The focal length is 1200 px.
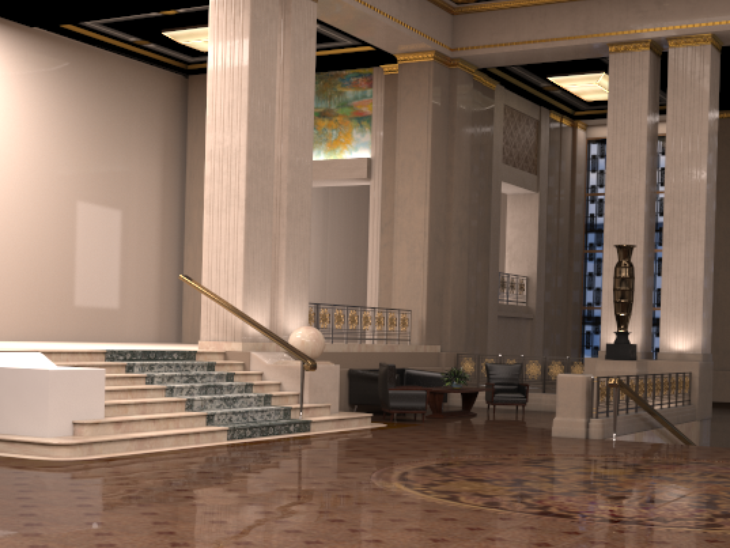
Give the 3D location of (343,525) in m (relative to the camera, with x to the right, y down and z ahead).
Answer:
(-0.14, 1.62, 7.64)

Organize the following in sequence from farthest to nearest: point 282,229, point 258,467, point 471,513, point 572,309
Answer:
1. point 572,309
2. point 282,229
3. point 258,467
4. point 471,513

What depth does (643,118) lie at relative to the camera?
20492 mm

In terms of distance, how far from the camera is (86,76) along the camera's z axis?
22.0m

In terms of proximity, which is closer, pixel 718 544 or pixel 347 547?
pixel 347 547

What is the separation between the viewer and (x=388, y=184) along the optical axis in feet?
74.8

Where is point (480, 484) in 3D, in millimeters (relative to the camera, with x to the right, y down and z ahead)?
(982, 1791, 10084)

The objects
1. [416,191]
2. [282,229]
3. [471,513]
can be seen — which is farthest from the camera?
[416,191]

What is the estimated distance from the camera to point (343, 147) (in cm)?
2337

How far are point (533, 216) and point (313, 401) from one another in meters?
11.7

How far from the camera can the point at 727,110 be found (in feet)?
86.6

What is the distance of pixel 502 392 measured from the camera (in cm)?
2007

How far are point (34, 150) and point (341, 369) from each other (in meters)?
6.80

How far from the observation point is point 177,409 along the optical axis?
1360 cm

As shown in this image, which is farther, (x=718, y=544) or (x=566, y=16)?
(x=566, y=16)

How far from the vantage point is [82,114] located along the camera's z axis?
2190 centimetres

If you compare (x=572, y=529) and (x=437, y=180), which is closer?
(x=572, y=529)

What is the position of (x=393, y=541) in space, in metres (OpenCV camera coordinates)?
(0.17, 1.60, 7.08)

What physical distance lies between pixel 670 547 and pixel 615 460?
543 cm

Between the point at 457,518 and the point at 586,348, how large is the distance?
20770 millimetres

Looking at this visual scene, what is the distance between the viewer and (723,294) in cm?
2622

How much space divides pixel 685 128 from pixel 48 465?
13262 millimetres

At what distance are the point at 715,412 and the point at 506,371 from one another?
8276mm
